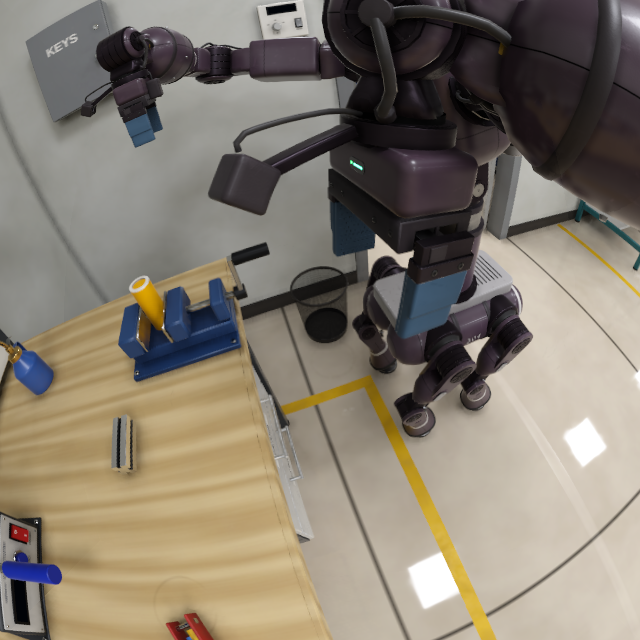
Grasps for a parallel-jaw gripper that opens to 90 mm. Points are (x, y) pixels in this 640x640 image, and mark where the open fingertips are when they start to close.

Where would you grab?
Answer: [[110, 448], [146, 445]]

